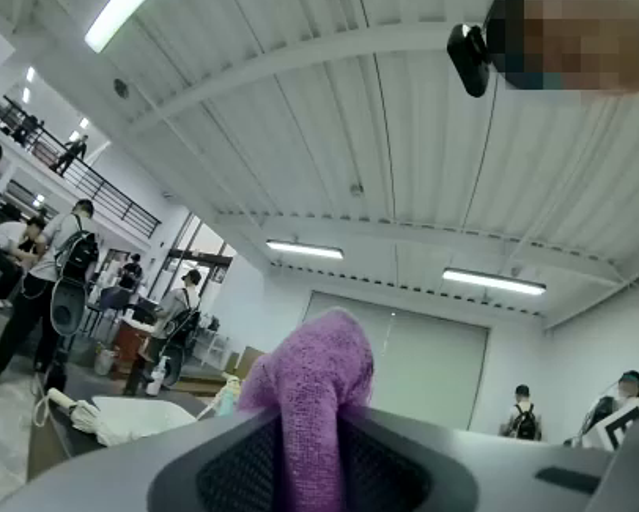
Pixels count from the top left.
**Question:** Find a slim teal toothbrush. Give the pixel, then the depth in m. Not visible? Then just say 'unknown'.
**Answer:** unknown

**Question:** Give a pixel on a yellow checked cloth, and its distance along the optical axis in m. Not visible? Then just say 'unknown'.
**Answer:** unknown

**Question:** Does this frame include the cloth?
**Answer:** Yes

